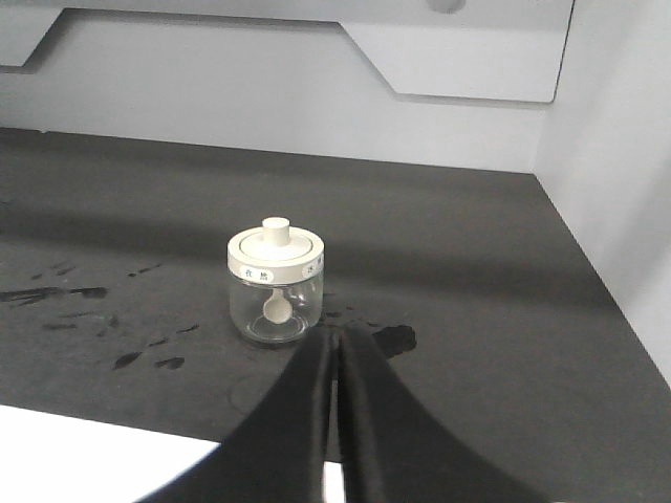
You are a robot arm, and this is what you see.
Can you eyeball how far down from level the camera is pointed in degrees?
26
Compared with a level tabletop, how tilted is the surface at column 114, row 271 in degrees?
0
